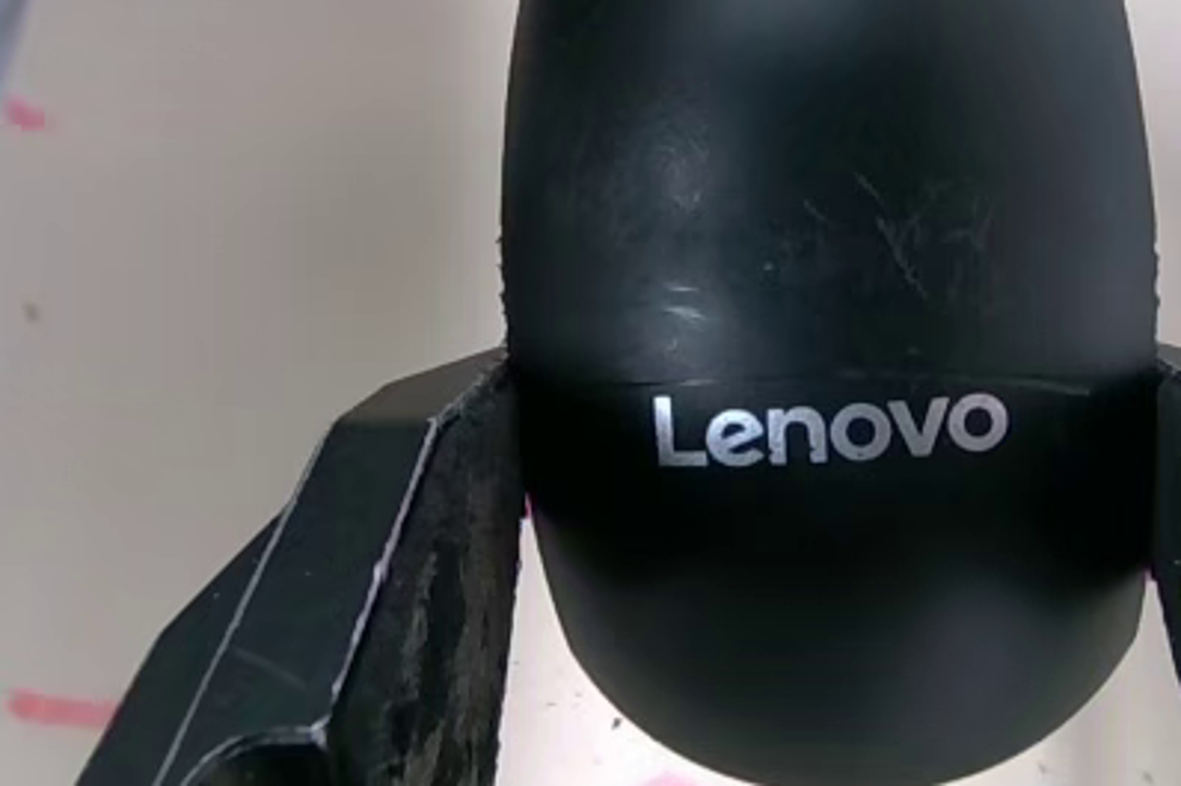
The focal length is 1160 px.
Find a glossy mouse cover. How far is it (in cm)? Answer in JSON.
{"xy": [832, 268], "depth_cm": 8.8}
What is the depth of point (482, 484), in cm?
8.6
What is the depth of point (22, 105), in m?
0.189
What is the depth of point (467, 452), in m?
0.083
